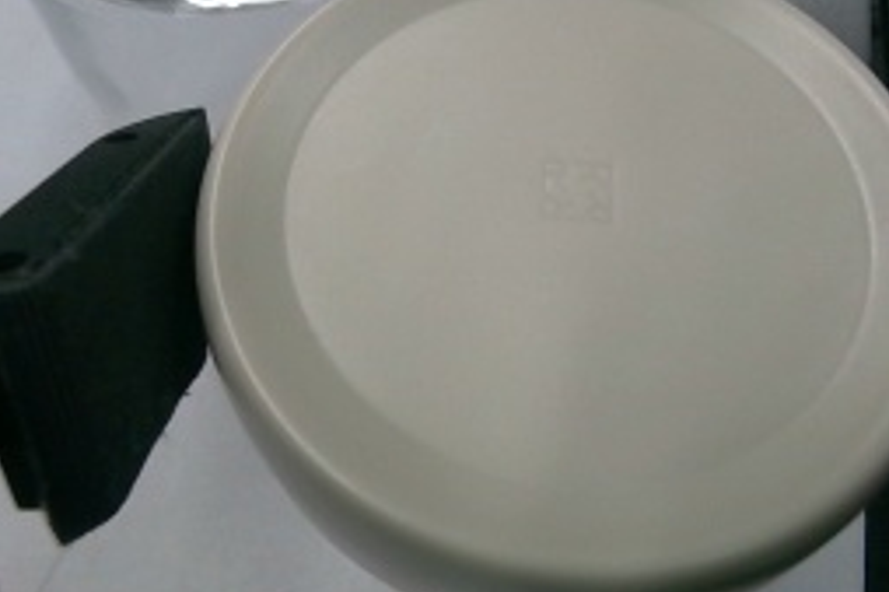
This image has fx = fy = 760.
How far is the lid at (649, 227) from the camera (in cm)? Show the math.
Physical size: about 8.0 cm
Endpoints: (270, 465), (878, 85)
Apparent size = sqrt((878 - 270)^2 + (465 - 85)^2) = 717 px
Distance = focal length * physical size / apparent size = 760 * 8.0 / 717 = 8.5 cm
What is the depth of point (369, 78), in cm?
9.2
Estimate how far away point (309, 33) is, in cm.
9.3
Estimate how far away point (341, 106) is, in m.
0.090
